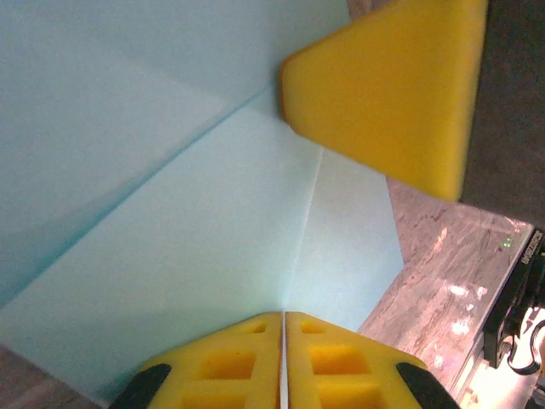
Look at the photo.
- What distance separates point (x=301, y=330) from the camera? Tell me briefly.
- Maybe 7.9 cm.
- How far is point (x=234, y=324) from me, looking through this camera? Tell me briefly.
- It's 8.3 cm away.
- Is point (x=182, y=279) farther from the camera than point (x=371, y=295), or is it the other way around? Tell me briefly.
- That would be point (x=371, y=295).
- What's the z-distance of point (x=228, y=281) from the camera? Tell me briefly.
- Depth: 7.9 cm.
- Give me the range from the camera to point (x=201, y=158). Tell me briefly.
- Depth: 6.7 cm.
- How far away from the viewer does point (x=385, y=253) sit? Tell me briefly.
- 12.7 cm, roughly.
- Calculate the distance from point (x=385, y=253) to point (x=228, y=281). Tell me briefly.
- Close to 7.2 cm.
